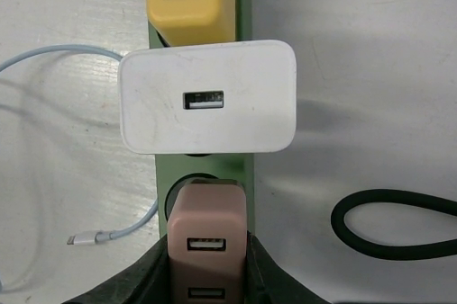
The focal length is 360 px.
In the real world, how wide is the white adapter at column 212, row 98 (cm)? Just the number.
3.1
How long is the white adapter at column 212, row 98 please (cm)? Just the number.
5.3
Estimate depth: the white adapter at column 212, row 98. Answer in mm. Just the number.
105
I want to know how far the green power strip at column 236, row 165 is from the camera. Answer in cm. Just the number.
16.7
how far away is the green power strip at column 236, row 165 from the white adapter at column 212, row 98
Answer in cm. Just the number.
6.5
